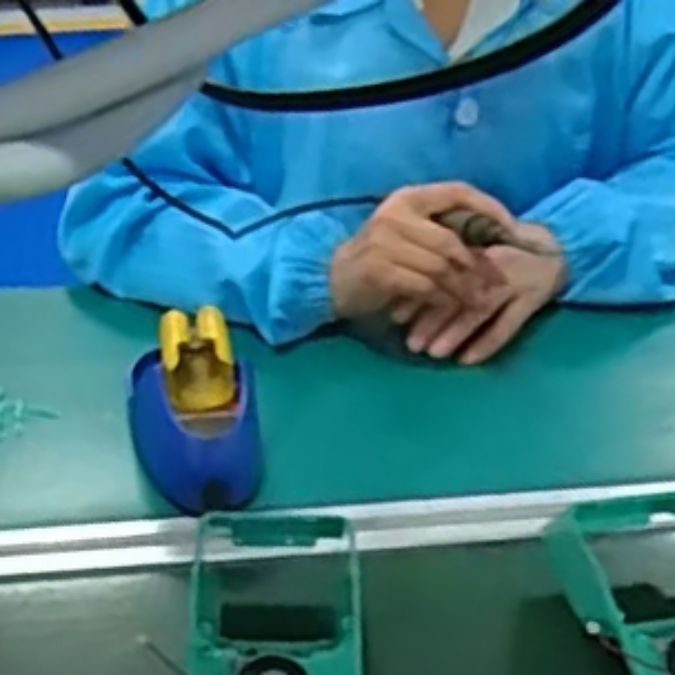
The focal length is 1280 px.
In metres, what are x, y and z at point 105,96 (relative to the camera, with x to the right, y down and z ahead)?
(-0.028, -0.029, 0.155)

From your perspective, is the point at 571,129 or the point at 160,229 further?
the point at 571,129

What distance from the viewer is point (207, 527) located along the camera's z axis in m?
0.647

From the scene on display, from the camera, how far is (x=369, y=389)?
0.864 meters

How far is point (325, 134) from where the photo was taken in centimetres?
100.3

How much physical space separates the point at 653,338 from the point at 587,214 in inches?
3.99

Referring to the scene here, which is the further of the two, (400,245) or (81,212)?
(81,212)

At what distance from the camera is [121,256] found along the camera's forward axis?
946 mm

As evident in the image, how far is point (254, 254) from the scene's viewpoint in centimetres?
88.7

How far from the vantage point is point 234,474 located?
72.2 centimetres

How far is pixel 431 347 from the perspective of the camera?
0.879 meters

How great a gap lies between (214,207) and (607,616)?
1.484 feet

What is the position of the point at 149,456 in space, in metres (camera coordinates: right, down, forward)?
(-0.111, 0.070, 0.749)

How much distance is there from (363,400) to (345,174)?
0.233m

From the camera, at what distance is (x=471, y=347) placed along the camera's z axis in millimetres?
883

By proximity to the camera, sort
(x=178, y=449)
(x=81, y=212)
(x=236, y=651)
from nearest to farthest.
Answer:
1. (x=236, y=651)
2. (x=178, y=449)
3. (x=81, y=212)

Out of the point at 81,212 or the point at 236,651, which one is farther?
the point at 81,212

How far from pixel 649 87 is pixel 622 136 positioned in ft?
0.139

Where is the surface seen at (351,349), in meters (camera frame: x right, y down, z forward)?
(0.009, 0.009, 0.897)

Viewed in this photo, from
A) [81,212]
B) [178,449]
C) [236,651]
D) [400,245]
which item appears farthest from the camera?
[81,212]

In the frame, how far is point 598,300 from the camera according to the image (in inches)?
36.85

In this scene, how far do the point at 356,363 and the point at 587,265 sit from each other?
18.3 cm

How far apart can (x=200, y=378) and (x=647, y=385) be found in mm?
317
